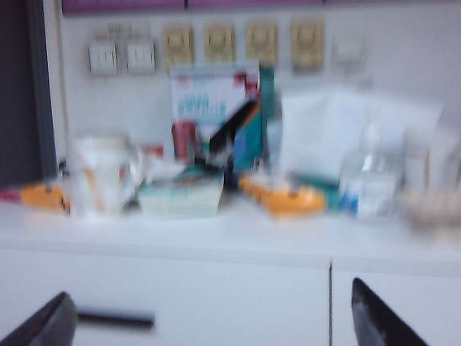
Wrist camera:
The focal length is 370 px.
[request] The gripper should point straight at the handle located at <141, 321>. How far must it move in each in-plane direction? Roughly is fine.
[reply] Roughly 13 centimetres to the left and 36 centimetres down.
[request] What's the forward offset of the handle located at <141, 321> from the fingertips along the tool axis? Roughly is fine.
[reply] 23 centimetres in the pointing direction.
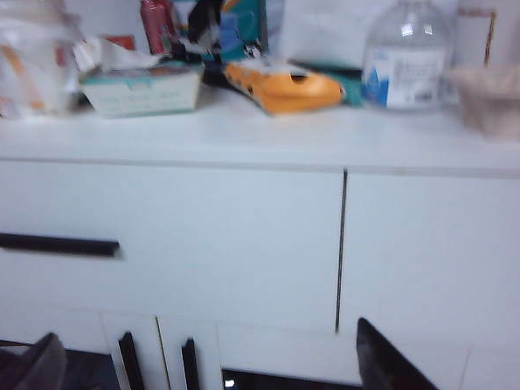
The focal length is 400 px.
[request] What's the forward offset of the handle located at <14, 241> from the fingertips along the tool axis? Roughly is fine.
[reply] 25 centimetres in the pointing direction.
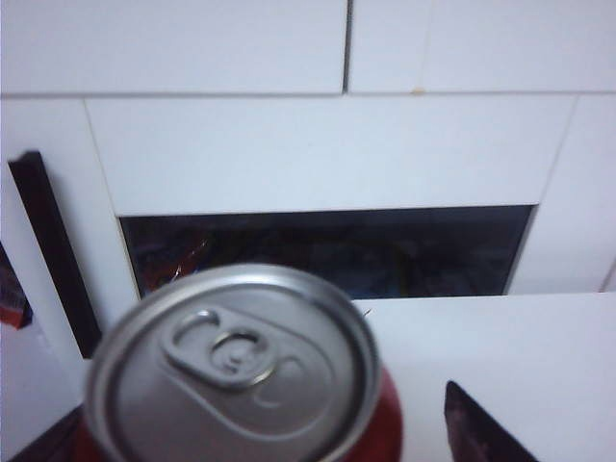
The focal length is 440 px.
[request] What's the forward offset of the handle located at <29, 172> from the fingertips along the tool axis? Roughly is fine.
[reply] 14 centimetres in the pointing direction.
